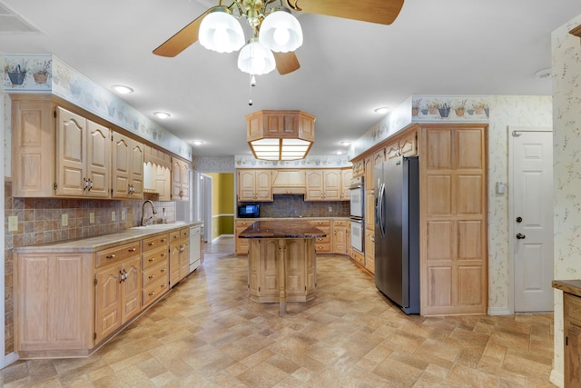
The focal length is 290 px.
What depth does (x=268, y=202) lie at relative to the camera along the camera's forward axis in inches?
284

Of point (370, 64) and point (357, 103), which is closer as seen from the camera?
point (370, 64)

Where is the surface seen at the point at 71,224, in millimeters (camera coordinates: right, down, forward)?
(-2139, 301, 2807)

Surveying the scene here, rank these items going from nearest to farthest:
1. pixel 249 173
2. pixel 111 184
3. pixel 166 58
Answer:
pixel 166 58 < pixel 111 184 < pixel 249 173

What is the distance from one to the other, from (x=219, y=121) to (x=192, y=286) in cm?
243

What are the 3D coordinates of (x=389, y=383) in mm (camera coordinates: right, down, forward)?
(681, 1293, 1971)

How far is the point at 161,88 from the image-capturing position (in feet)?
9.61

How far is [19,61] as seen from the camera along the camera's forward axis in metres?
2.29

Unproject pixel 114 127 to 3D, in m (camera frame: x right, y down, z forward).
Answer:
(-1.97, -0.74, 3.22)

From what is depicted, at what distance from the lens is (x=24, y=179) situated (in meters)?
2.27

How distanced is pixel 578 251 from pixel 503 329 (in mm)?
1344

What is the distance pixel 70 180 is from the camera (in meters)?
2.45

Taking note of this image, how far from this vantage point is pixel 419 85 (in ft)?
9.48

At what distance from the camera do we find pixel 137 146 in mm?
3639

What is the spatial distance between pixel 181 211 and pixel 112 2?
5.22m

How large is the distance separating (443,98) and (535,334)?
2471mm

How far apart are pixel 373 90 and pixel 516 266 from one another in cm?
246

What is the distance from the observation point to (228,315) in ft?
10.3

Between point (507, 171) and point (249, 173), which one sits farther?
point (249, 173)

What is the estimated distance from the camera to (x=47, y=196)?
2.29 metres

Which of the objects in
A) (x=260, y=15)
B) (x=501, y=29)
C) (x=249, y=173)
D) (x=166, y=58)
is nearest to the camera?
(x=260, y=15)

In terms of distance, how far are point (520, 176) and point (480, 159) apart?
45cm

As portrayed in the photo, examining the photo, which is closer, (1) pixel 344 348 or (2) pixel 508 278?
(1) pixel 344 348
